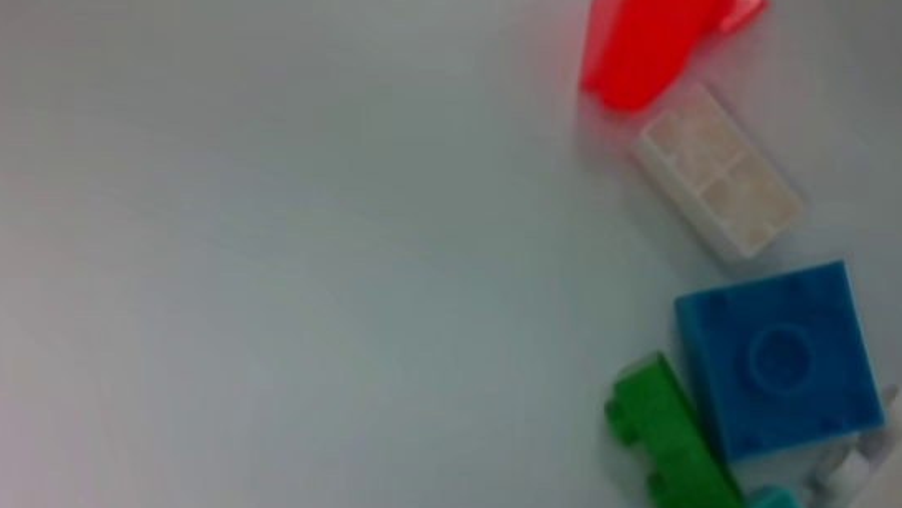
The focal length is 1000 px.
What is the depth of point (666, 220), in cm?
19.6
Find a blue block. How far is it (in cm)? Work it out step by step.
Pixel: (780, 356)
Endpoints: (692, 382), (863, 340)
Size in the image = √((863 − 692)² + (382 − 340)²) = 176 px
Actual size ≈ 3.3 cm
Depth = focal length × actual size ÷ size in the image = 1000 × 3.3 ÷ 176 = 18.8 cm
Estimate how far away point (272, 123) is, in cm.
18.6
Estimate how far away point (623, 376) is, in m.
0.181
